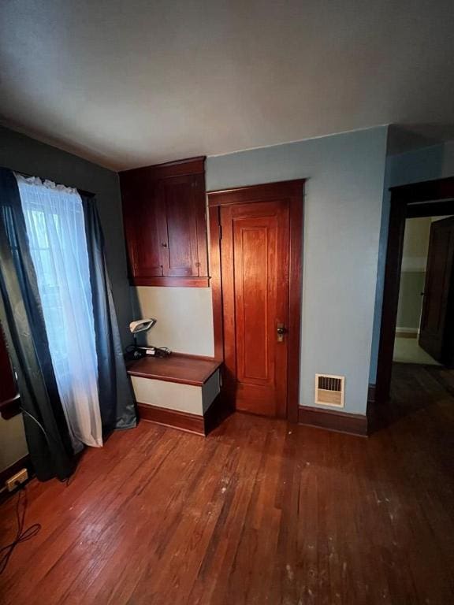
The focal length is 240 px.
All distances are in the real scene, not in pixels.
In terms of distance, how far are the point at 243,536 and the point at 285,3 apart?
239 centimetres

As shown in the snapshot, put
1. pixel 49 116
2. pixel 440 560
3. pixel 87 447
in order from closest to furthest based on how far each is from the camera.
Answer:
pixel 440 560 → pixel 49 116 → pixel 87 447

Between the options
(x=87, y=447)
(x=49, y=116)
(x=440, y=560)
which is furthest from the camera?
(x=87, y=447)

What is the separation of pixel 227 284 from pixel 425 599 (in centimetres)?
207

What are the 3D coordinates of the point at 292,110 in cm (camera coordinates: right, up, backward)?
(41, 118, -146)

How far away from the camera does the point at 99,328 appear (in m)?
2.09

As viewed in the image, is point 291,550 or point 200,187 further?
point 200,187

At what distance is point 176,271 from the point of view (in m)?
2.38

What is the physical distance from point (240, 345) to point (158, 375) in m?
0.81

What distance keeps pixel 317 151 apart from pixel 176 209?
4.23ft

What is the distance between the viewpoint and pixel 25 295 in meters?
1.56

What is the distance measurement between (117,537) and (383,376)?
8.32ft

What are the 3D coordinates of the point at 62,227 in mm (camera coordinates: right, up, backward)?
(-1252, 574, -1808)

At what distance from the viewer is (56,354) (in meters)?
1.78

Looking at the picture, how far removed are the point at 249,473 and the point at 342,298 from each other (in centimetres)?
149

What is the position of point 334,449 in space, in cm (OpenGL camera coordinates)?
(85, -117, -188)

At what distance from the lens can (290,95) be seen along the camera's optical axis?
4.33 feet

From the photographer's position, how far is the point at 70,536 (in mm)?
1342

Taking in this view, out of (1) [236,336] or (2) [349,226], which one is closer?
(2) [349,226]

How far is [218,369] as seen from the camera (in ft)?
7.72

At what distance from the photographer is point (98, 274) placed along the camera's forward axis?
205cm

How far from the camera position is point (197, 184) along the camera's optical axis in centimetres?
217

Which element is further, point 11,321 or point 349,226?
point 349,226
